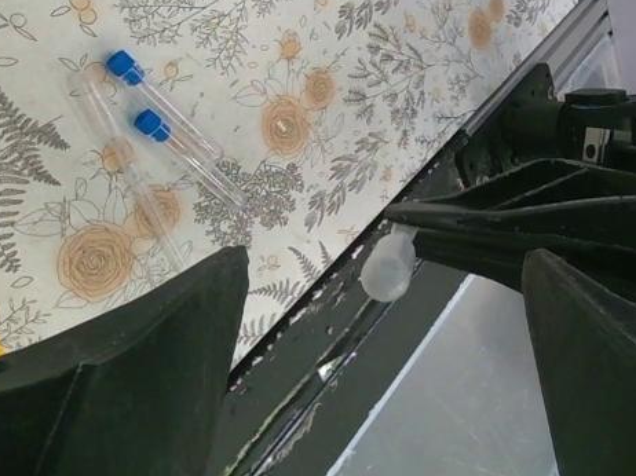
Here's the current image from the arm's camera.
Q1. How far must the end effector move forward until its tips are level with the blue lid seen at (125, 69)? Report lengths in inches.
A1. It's 6.2 in.

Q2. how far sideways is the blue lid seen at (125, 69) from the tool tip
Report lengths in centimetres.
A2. 13.8 cm left, approximately.

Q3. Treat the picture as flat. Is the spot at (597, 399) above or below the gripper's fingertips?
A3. The spot at (597, 399) appears below the gripper's fingertips in the picture.

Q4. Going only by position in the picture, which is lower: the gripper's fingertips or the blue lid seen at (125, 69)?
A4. In the picture, the gripper's fingertips appear lower than the blue lid seen at (125, 69).

